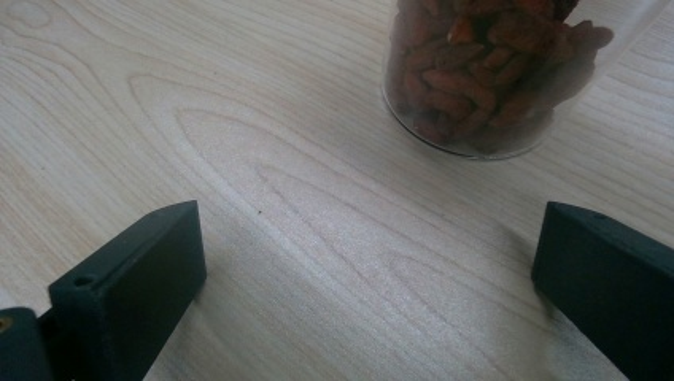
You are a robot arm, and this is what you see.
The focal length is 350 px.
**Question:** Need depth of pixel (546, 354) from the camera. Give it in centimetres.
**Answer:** 8.1 centimeters

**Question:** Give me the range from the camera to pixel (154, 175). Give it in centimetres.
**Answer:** 10.5 centimeters

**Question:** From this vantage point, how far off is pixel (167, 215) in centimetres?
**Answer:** 7.1 centimeters

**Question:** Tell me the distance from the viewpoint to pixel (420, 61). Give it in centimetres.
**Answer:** 8.7 centimeters

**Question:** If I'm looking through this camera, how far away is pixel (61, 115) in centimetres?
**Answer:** 11.7 centimeters

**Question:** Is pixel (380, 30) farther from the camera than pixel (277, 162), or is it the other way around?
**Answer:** pixel (380, 30)

